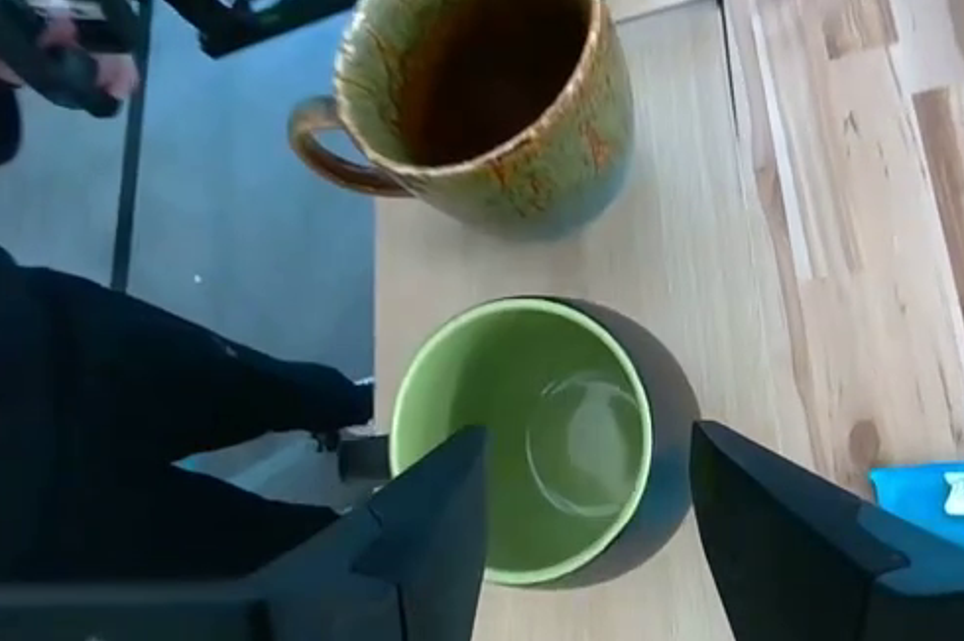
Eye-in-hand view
Which way, right or left, must a person slide the cup in this image to put it in line with the gripper?
Right
What's the horizontal direction, as seen in this image, that the handle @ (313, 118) should be moved to line up with the gripper?
Right
one word, left or right: which side of the green-lined dark mug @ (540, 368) is the handle on in the picture?
Left
Down or up: in the picture, where is the green-lined dark mug compared with the handle?
Down
Advancing 60 mm: do the gripper fingertips pass the green-lined dark mug?
No
Which way, up or down in the image, would the green-lined dark mug have to slide to end up at the cup?
Up
